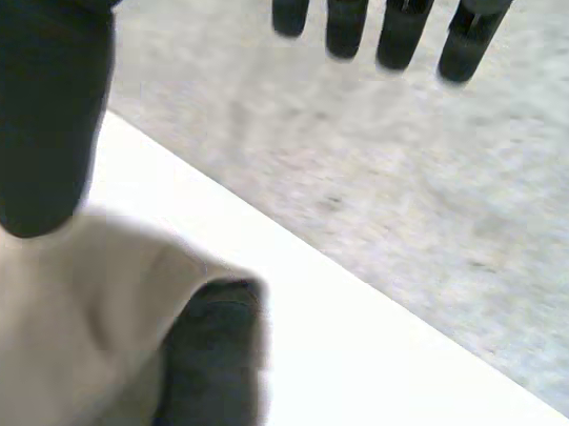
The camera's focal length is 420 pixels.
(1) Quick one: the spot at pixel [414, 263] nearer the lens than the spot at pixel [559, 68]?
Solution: no
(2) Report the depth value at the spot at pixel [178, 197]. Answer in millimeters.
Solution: Seen from the camera, the spot at pixel [178, 197] lies at a depth of 515 millimeters.
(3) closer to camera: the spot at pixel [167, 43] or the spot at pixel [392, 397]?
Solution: Of the spot at pixel [167, 43] and the spot at pixel [392, 397], the shallower in depth is the spot at pixel [392, 397].
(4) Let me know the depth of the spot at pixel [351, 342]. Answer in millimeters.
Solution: The scene depth at the spot at pixel [351, 342] is 434 millimeters.
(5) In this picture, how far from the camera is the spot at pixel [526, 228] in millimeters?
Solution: Along the camera's viewing axis, the spot at pixel [526, 228] is 523 millimeters out.
